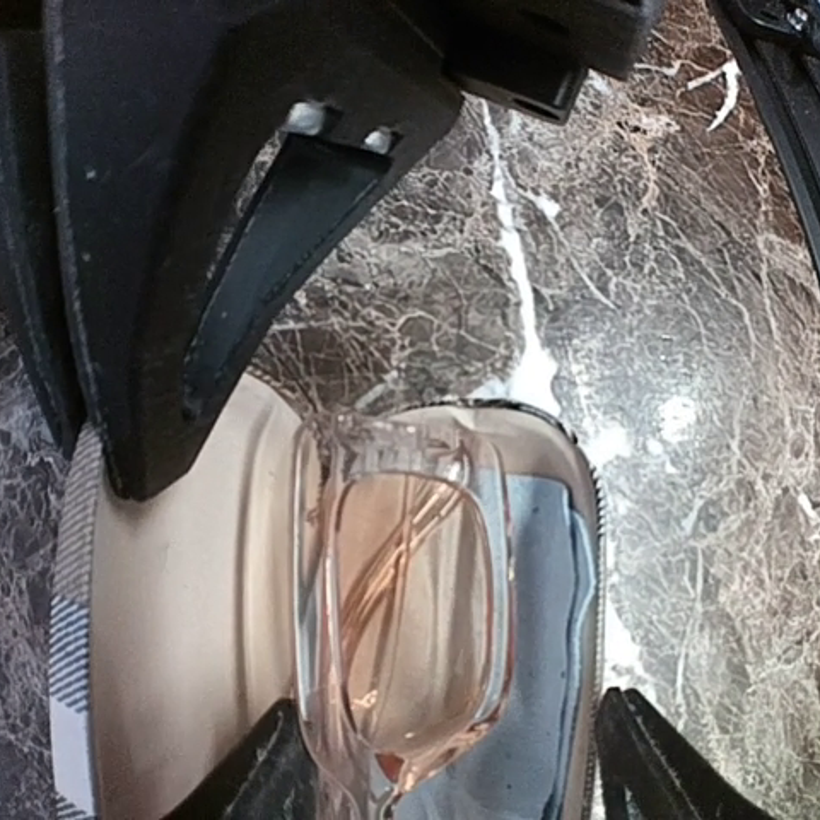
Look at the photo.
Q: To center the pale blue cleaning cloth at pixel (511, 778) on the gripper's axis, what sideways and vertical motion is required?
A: That's 0.010 m to the right and 0.015 m down.
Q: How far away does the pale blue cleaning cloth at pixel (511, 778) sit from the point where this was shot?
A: It's roughly 0.096 m from the lens.
